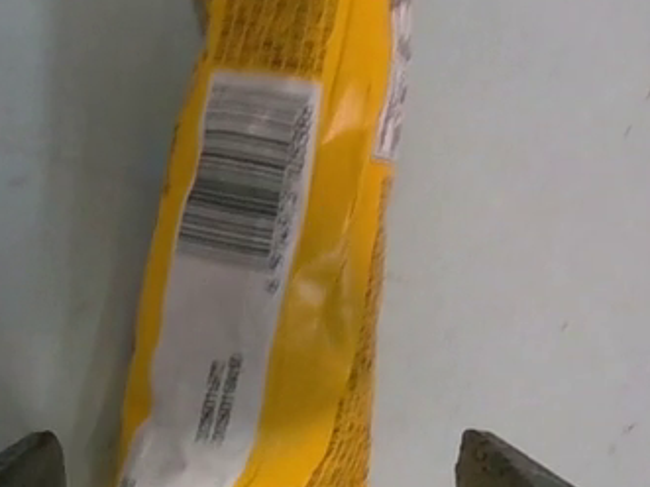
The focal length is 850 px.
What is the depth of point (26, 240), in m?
0.149
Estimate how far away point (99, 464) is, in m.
0.160
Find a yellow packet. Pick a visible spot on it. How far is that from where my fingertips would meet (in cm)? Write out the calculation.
Where the fingertips would meet: pixel (256, 452), depth: about 14.9 cm
Yellow packet: pixel (246, 405), depth: about 14.9 cm
Forward = object depth - fingertip depth = 14.9 - 14.9 = 0.0 cm
Right of the fingertips: about -0.2 cm
Down from the fingertips: about -0.8 cm
Straight-line distance = sqrt(forward^2 + right^2 + down^2) = sqrt(0.0^2 + (-0.2)^2 + (-0.8)^2) = 0.8 cm
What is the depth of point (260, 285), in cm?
14.3
